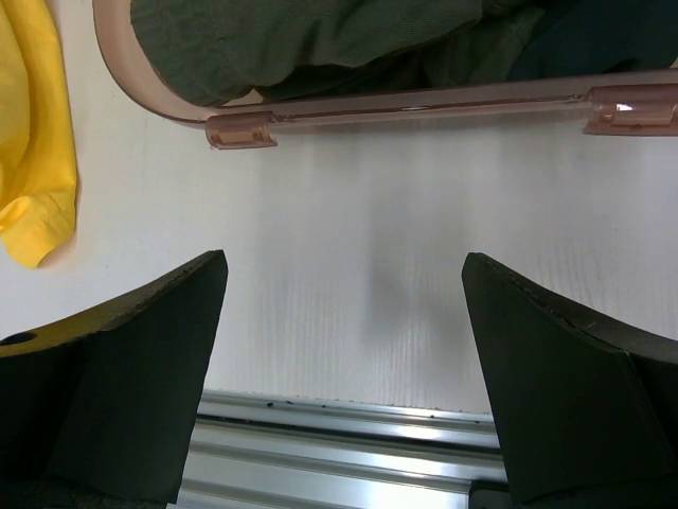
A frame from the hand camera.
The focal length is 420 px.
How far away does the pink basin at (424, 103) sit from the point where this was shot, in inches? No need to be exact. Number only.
7
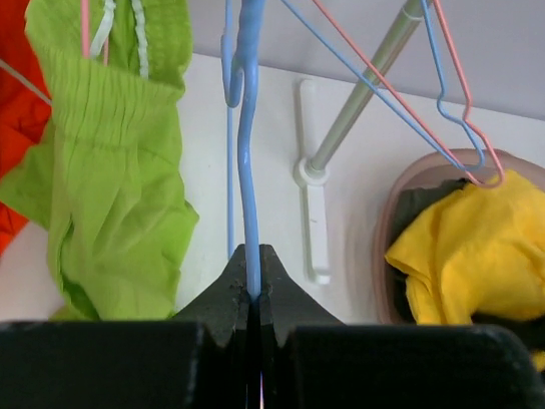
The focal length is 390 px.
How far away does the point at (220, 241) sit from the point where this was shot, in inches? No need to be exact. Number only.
23
